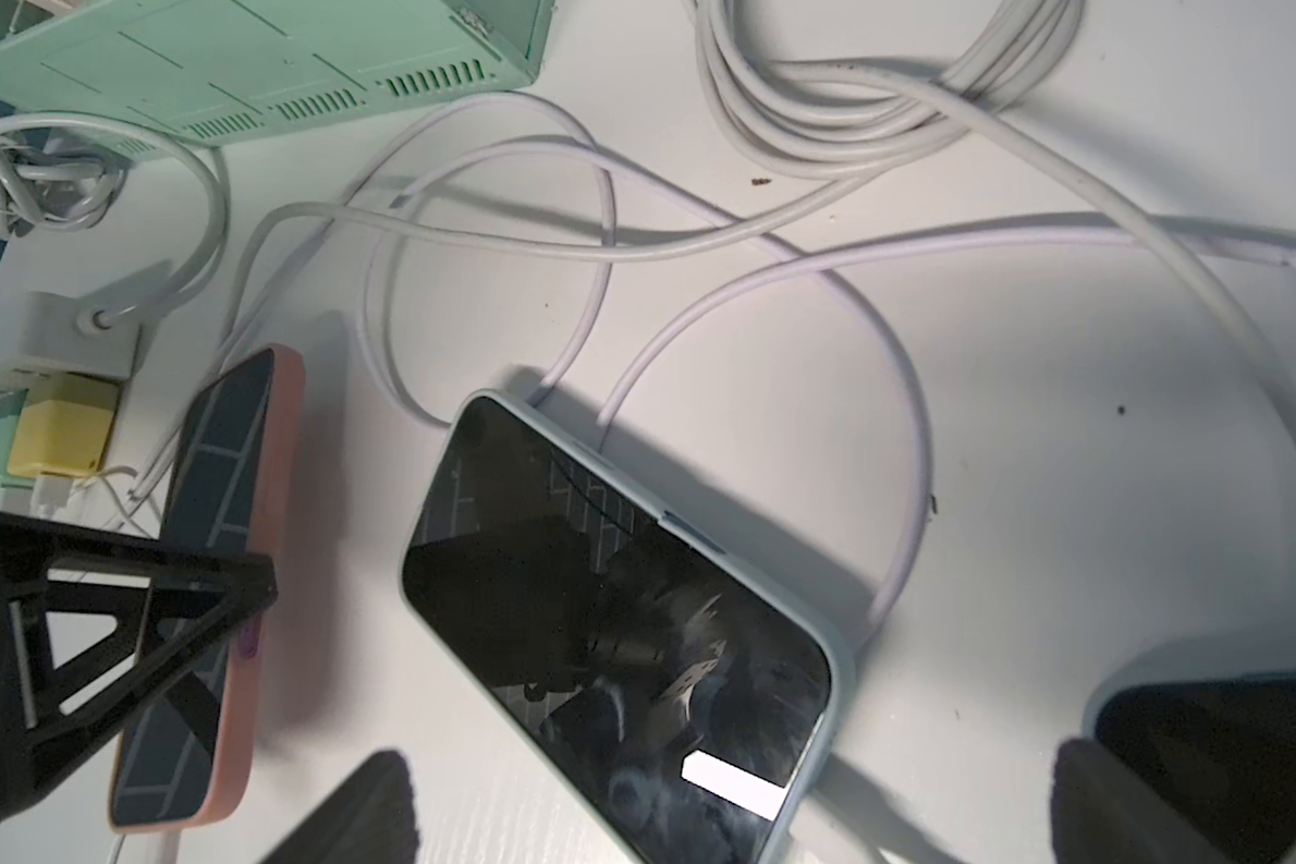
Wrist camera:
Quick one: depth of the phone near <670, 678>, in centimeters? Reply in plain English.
The distance between the lens and the phone near <670, 678> is 18.5 cm.
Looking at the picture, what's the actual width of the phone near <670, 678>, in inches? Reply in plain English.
The real-world width of the phone near <670, 678> is close to 2.8 in.
